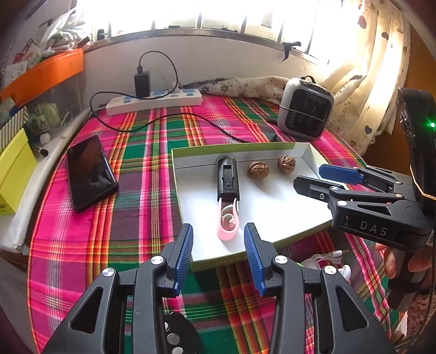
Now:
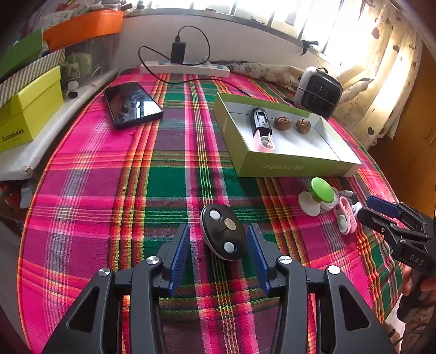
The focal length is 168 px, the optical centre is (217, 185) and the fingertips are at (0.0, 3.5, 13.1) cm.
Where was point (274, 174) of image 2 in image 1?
[237, 261]
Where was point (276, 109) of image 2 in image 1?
[251, 150]
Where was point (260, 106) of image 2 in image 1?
[229, 153]
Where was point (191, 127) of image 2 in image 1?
[146, 202]
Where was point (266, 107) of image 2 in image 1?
[236, 152]
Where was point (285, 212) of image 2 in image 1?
[247, 303]
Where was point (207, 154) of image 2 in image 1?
[161, 243]
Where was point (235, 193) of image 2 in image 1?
[190, 290]
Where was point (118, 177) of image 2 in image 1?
[84, 273]
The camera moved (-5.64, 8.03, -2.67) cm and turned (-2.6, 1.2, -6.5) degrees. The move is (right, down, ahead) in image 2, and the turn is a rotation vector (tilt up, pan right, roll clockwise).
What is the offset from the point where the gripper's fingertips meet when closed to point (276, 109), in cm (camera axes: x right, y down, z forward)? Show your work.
In image 1: (251, 150)
Lens distortion: too large to triangulate
Estimated depth ≈ 27.0 cm
Right of the camera ≈ 10.7 cm
Down from the camera ≈ -13.7 cm
Offset = (right, down, depth) - fingertips = (10.7, -13.7, 27.0) - (0.0, 3.5, 13.1) = (10.7, -17.2, 13.9) cm
Is that point where the fingertips would close? no
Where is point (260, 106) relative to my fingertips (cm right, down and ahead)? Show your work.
In image 1: (229, 153)
Lens distortion: too large to triangulate
Estimated depth ≈ 26.0 cm
Right of the camera ≈ 7.3 cm
Down from the camera ≈ -13.5 cm
Offset = (right, down, depth) - fingertips = (7.3, -13.5, 26.0) - (0.0, 3.5, 13.1) = (7.3, -17.0, 12.9) cm
Is that point where the fingertips would close? no
